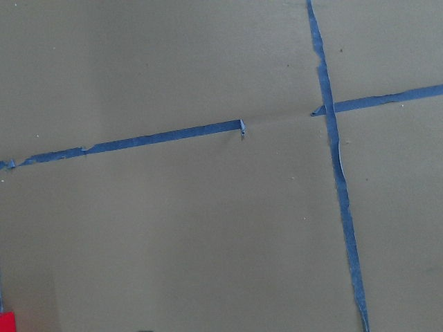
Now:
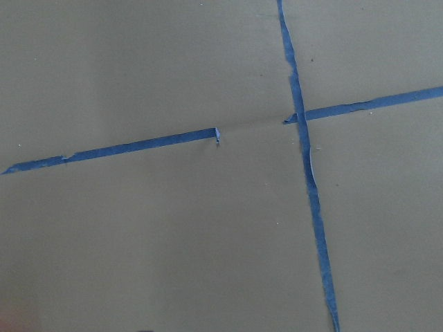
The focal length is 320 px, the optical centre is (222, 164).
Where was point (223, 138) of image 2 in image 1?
[249, 130]
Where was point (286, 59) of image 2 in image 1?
[314, 49]
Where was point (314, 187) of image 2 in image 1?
[343, 182]
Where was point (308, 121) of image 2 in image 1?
[337, 113]
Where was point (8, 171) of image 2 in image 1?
[26, 162]
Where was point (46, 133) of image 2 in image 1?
[65, 124]
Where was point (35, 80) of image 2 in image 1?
[54, 70]
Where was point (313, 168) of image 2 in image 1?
[342, 161]
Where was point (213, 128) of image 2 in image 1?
[238, 120]
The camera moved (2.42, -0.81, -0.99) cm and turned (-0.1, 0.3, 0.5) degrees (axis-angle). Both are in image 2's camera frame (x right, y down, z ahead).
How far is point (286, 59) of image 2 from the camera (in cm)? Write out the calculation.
Same point in image 1: (314, 49)
Lens distortion: small
Without the rotation = (314, 49) rotated by (0.1, -0.3, -0.5) degrees = (311, 48)
Parallax in x = 311 − 286 = 25 px
Pixels from centre = 311 − 222 = 89 px
Depth = (focal length × move right − pixels from centre × move ahead) / parallax = (320 × 2.42 − 89 × (-0.99)) / 25 = (774.4 − (-88.11)) / 25 = 862.51 / 25 = 34.5 cm
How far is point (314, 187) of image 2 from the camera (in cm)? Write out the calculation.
Same point in image 1: (343, 182)
Lens distortion: small
Without the rotation = (343, 182) rotated by (0.1, -0.3, -0.5) degrees = (341, 180)
Parallax in x = 341 − 314 = 27 px
Pixels from centre = 341 − 222 = 119 px
Depth = (focal length × move right − pixels from centre × move ahead) / parallax = (320 × 2.42 − 119 × (-0.99)) / 27 = (774.4 − (-117.81)) / 27 = 892.21 / 27 = 33.0 cm
